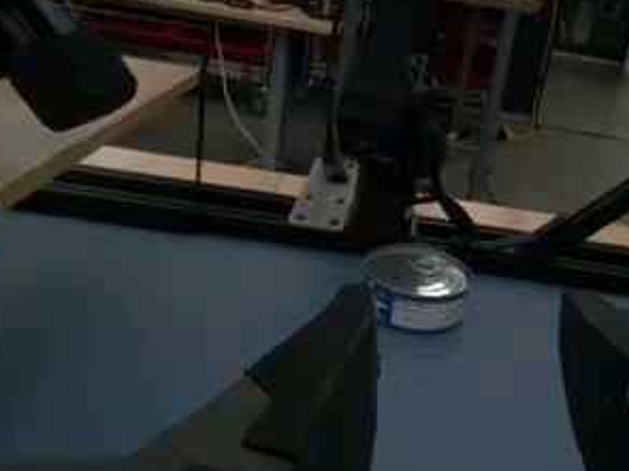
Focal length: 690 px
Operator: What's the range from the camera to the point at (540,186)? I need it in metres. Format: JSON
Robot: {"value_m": 3.09}
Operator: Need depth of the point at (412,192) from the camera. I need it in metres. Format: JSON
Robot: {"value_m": 0.62}
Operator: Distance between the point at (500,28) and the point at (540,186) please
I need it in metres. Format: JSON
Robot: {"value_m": 0.79}
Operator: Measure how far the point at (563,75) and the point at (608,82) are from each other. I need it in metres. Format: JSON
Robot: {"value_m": 0.32}
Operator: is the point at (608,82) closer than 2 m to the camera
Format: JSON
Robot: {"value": false}
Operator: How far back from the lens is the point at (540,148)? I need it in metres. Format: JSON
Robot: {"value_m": 3.60}
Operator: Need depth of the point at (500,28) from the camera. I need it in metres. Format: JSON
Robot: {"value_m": 2.68}
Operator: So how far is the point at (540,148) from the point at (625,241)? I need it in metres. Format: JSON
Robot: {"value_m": 3.10}
